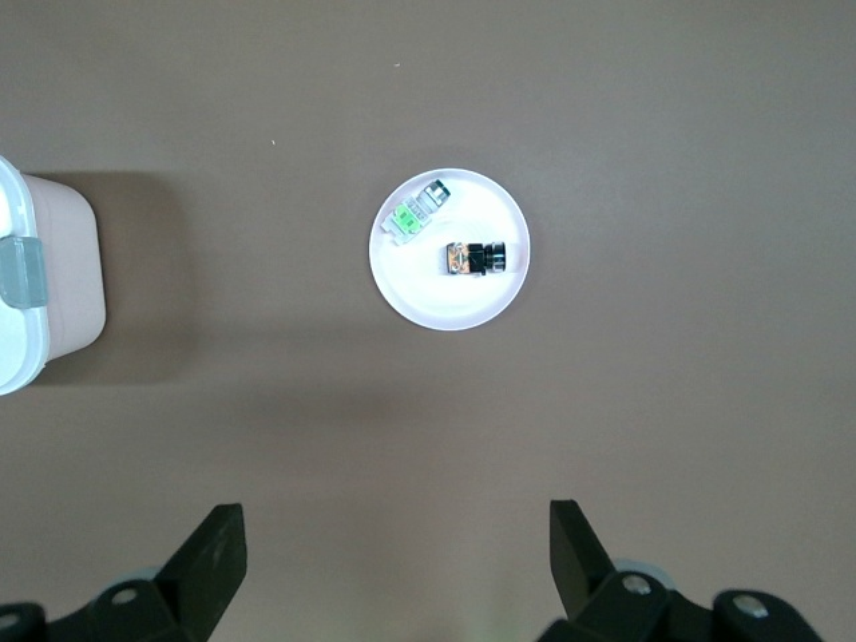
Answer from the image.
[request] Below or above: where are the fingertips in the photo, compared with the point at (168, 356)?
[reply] below
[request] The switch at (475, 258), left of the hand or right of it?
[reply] right
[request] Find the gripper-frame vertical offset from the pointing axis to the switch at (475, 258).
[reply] up 83 millimetres
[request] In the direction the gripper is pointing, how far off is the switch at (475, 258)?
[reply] approx. 437 millimetres
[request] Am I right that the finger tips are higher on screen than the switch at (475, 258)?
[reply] no
